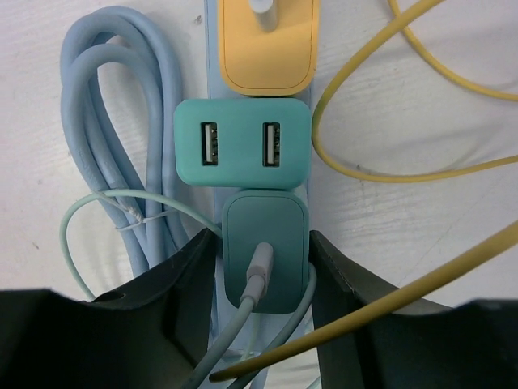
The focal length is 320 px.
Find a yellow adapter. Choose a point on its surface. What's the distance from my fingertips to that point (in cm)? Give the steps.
Where the fingertips would meet: pixel (262, 238), depth: about 14.9 cm
Yellow adapter: pixel (265, 61), depth: about 8.7 cm
Ahead = object depth - fingertip depth = 8.7 - 14.9 = -6.2 cm
Right of the fingertips: about 0.1 cm
Down from the fingertips: about -5.6 cm
Distance = sqrt(ahead^2 + right^2 + down^2) = sqrt((-6.2)^2 + 0.1^2 + (-5.6)^2) = 8.4 cm
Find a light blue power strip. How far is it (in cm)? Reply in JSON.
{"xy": [272, 323], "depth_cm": 15.1}
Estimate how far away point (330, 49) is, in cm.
14.8
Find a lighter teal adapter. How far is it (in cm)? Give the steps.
Location: (232, 142)
Opposite edges: (175, 143), (310, 143)
Size in pixels = 310 - 175 = 135 px
Real size: about 4.1 cm
Depth = focal length * real size / size in pixels = 320 * 4.1 / 135 = 9.7 cm
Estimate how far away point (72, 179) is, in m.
0.177
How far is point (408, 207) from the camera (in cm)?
16.3
